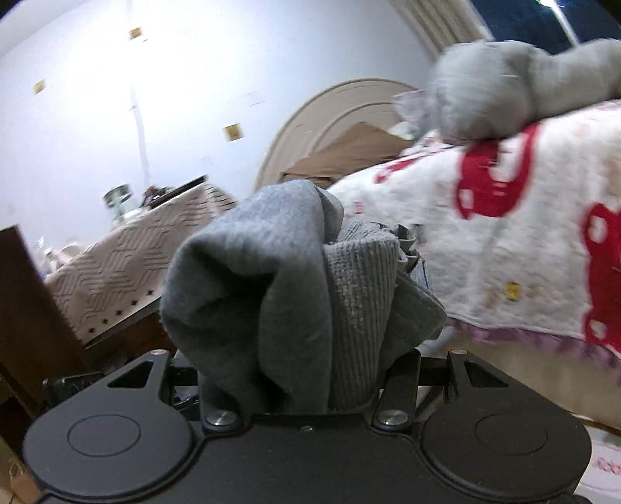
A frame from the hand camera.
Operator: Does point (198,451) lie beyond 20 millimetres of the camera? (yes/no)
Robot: Yes
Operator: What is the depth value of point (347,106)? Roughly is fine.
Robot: About 1421 millimetres
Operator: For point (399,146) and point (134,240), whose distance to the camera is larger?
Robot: Point (399,146)
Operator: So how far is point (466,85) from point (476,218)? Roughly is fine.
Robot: About 263 millimetres
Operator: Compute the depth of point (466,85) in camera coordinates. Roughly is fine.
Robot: About 395 millimetres
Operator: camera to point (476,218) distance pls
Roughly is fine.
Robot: About 491 millimetres
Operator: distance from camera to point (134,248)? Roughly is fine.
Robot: About 593 millimetres
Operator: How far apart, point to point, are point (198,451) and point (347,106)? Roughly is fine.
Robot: About 1686 millimetres
